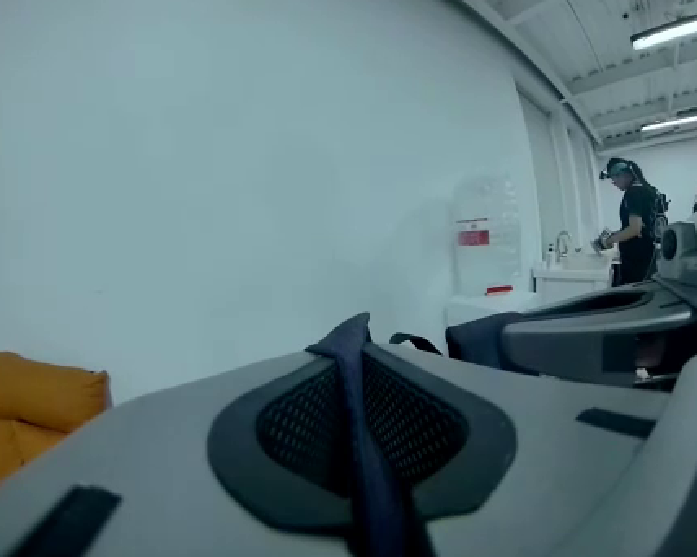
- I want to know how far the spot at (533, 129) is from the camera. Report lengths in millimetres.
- 1999 millimetres.
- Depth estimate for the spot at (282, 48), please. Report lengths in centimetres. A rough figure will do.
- 60 centimetres.
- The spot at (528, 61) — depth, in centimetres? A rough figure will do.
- 157 centimetres.
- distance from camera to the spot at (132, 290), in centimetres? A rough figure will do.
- 52 centimetres.
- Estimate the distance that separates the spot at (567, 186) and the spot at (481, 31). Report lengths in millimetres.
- 2269 millimetres.
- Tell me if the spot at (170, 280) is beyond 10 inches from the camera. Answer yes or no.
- Yes.
